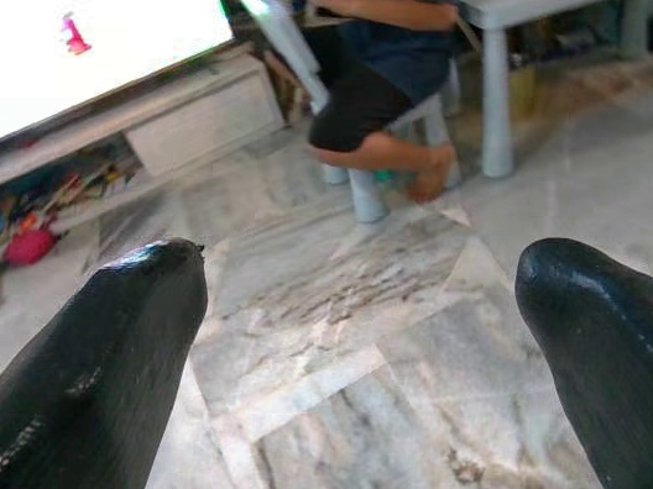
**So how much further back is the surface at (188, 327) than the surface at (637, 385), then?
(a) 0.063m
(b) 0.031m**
b

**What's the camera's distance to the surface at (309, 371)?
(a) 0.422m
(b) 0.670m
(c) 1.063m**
c

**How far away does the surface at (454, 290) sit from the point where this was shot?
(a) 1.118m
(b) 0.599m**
a

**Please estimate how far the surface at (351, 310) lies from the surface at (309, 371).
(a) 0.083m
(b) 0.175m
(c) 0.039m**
b

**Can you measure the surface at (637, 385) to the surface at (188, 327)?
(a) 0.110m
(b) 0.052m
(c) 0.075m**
c

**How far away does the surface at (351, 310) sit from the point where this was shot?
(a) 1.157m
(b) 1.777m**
a

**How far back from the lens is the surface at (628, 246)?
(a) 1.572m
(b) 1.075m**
b

